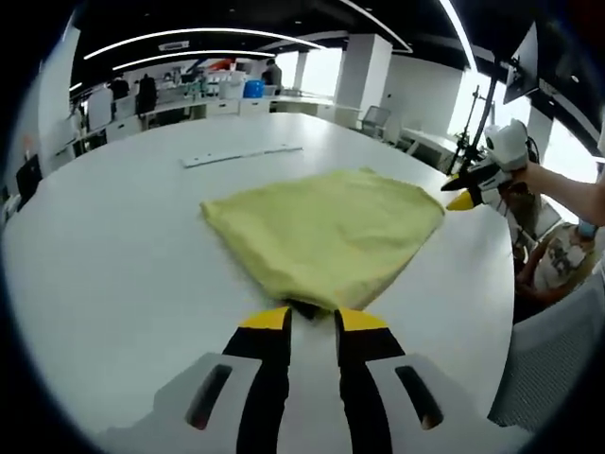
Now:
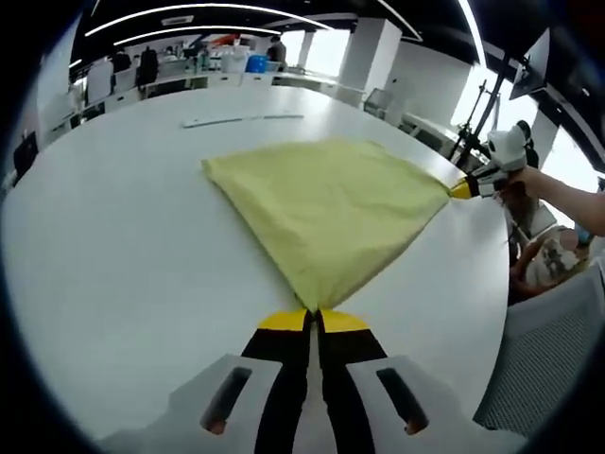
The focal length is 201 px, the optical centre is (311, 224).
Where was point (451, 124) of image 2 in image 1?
[448, 133]
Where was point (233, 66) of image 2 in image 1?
[230, 93]
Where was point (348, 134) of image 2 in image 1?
[347, 164]
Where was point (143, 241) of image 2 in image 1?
[154, 293]
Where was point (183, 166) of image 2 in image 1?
[186, 213]
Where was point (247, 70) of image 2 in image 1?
[244, 96]
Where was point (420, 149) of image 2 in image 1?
[417, 169]
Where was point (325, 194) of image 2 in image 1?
[326, 238]
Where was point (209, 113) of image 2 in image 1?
[208, 149]
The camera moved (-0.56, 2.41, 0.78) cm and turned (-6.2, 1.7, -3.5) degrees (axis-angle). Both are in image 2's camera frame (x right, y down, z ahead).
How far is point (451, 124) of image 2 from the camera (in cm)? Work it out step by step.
In image 1: (448, 133)
Lens distortion: too large to triangulate
Estimated depth ≈ 319.4 cm
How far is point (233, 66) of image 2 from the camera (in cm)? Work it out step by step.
In image 1: (230, 93)
Lens distortion: too large to triangulate
Estimated depth ≈ 162.2 cm
